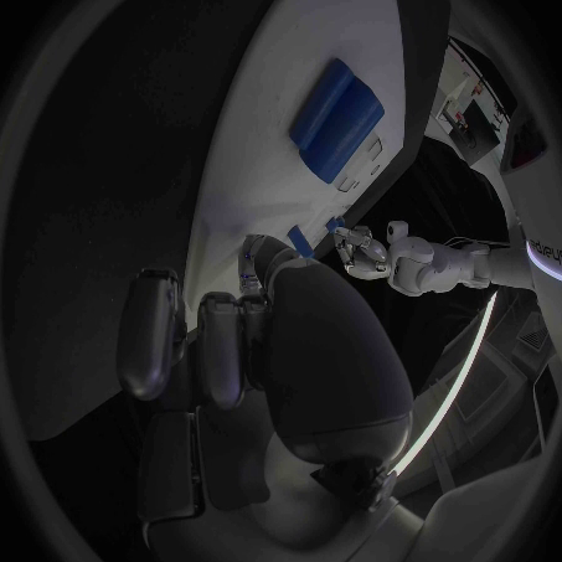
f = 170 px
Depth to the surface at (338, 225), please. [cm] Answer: 31 centimetres
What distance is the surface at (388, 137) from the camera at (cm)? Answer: 17 centimetres
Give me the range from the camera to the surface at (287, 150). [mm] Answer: 104 millimetres
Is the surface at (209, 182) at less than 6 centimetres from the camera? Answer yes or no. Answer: no
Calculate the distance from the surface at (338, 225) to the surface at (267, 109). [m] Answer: 0.27 metres
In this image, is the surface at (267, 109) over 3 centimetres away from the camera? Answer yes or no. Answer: yes
